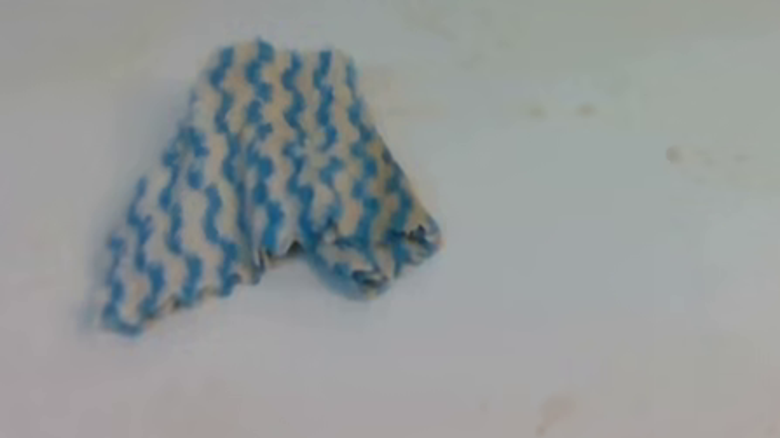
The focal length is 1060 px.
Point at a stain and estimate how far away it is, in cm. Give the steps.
Pixel: (561, 405)
Endpoints: (538, 422), (571, 397)
Size in pixels = √((571 − 538)² + (422 − 397)²) = 41 px
Physical size ≈ 1.2 cm
Distance from the camera = focal length × physical size / size in pixels = 1060 × 1.2 / 41 = 31.0 cm
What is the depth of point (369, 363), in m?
0.332
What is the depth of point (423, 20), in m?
0.486
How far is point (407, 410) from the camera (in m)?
0.316
